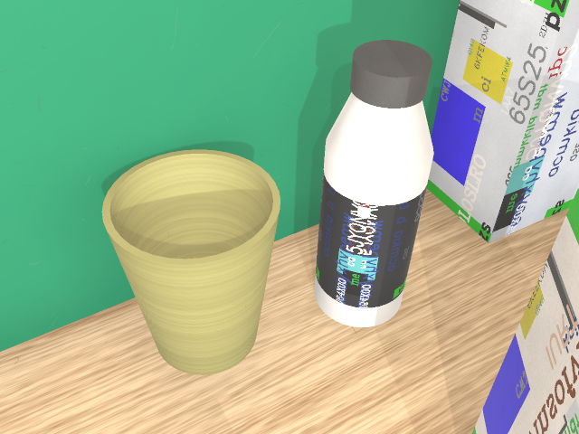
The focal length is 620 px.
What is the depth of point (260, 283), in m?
0.26
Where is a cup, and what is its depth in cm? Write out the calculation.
Location: (194, 223)
Edges: (168, 152), (251, 347)
Apparent span = √((251 - 168)² + (347 - 152)²) = 212 px
Real span ≈ 9.7 cm
Depth = focal length · real span / apparent span = 620 · 9.7 / 212 = 28.4 cm
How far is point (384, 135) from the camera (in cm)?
23.8
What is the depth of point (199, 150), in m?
0.27
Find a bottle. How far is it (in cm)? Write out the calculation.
Location: (374, 184)
Edges: (323, 172), (424, 194)
Apparent span = √((424 - 323)² + (194 - 172)²) = 103 px
Real span ≈ 4.3 cm
Depth = focal length · real span / apparent span = 620 · 4.3 / 103 = 25.9 cm
